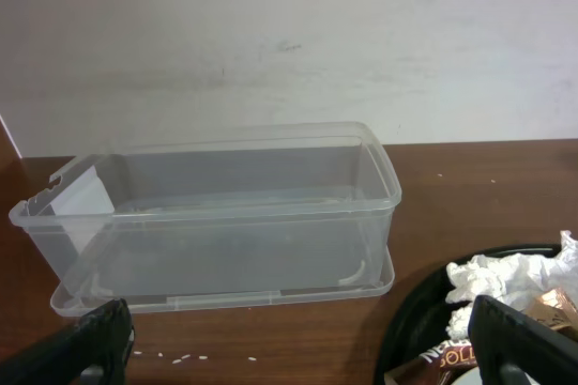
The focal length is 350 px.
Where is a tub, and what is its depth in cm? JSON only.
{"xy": [218, 224], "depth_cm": 27.0}
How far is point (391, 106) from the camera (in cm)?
58.8
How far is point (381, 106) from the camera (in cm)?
58.9
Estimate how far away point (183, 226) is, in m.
0.271
